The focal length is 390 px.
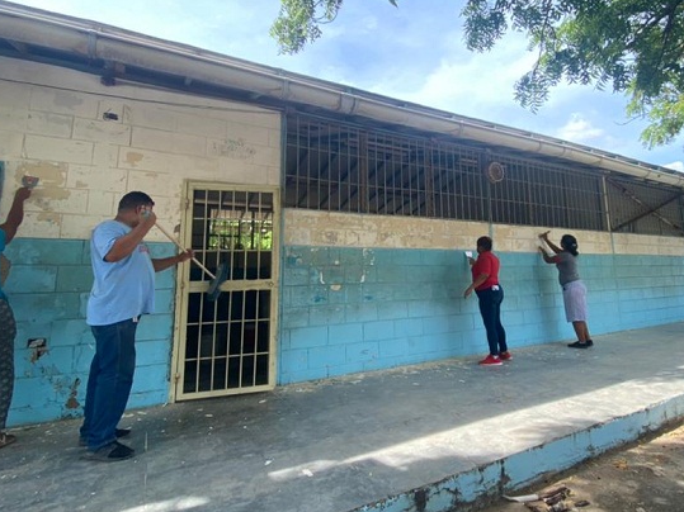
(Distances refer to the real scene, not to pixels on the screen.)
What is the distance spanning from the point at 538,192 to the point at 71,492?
21.3 ft

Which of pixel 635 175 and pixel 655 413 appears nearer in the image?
pixel 655 413

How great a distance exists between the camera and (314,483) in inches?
86.0

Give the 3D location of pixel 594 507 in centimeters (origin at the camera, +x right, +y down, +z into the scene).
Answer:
(139, 137, 217)

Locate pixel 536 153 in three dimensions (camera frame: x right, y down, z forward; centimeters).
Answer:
(293, -154, 555)

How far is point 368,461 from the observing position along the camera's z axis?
2393mm

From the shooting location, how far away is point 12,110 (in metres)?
3.36

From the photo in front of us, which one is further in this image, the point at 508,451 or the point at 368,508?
the point at 508,451

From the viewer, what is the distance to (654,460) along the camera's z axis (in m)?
2.64

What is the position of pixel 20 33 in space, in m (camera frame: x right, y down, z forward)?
(-2.16, -1.52, 2.75)

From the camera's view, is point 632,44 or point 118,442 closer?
point 118,442

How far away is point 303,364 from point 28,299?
2.36 meters

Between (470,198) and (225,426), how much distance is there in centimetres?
416

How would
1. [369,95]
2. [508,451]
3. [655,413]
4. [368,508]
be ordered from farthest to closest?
[369,95] > [655,413] > [508,451] > [368,508]

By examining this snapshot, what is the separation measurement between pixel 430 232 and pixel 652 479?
3230 mm

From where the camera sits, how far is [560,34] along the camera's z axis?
3969 millimetres

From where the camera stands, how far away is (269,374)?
13.3ft

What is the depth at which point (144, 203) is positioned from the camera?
2850mm

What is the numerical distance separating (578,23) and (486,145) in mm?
2160

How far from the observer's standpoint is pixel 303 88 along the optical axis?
3570 millimetres

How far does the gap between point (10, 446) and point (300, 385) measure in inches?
83.4

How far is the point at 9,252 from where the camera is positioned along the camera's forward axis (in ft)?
11.0

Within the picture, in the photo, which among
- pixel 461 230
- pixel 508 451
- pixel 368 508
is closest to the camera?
pixel 368 508
